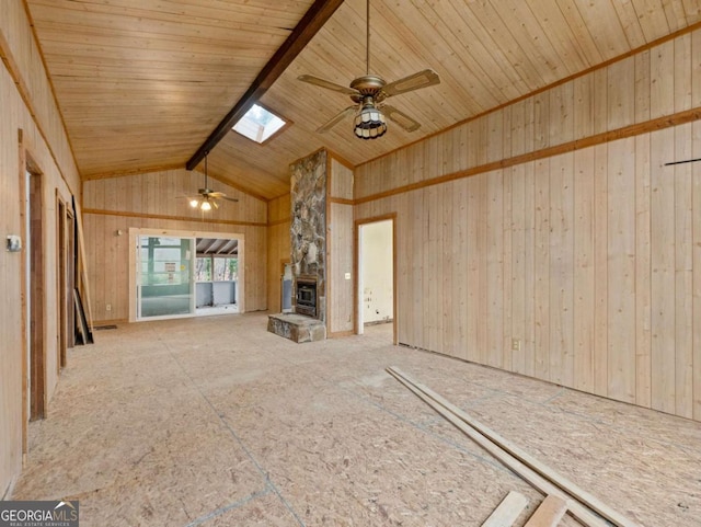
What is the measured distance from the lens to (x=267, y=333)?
6691 mm

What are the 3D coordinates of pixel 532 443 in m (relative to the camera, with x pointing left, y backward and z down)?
(-1.39, -2.55, 1.37)

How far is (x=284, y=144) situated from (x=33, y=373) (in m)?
5.18

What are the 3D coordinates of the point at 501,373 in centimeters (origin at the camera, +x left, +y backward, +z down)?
(-189, -421, 137)

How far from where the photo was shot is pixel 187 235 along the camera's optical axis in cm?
888

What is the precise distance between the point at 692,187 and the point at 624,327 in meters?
1.37

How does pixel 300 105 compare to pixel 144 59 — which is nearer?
pixel 144 59

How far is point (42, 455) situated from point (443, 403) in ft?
10.5

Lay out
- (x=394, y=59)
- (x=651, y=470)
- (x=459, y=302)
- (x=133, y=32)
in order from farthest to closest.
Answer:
1. (x=459, y=302)
2. (x=394, y=59)
3. (x=133, y=32)
4. (x=651, y=470)

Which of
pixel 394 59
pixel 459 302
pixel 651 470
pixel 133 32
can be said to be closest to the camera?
pixel 651 470

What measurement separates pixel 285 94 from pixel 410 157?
85.1 inches

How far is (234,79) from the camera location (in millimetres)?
4527

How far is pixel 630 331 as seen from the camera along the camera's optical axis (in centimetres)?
326

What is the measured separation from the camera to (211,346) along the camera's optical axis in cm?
563

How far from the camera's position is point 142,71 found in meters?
3.79

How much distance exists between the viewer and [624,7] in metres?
2.83

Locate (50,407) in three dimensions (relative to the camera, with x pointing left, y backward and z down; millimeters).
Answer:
(2870, -3217, 1375)

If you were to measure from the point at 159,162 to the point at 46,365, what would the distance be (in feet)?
20.1

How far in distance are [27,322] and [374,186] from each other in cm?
503

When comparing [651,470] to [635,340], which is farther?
[635,340]

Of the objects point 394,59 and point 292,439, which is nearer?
point 292,439

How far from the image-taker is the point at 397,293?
5.78 metres

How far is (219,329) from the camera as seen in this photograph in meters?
7.18
